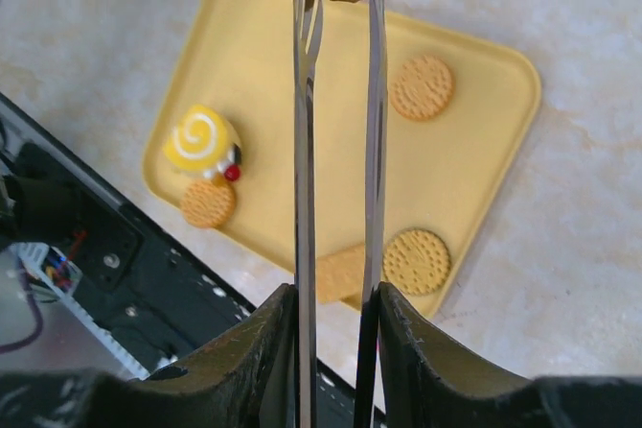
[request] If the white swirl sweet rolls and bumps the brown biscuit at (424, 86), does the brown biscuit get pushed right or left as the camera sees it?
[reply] Right.
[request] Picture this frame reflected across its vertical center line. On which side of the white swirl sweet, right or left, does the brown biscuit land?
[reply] Left.
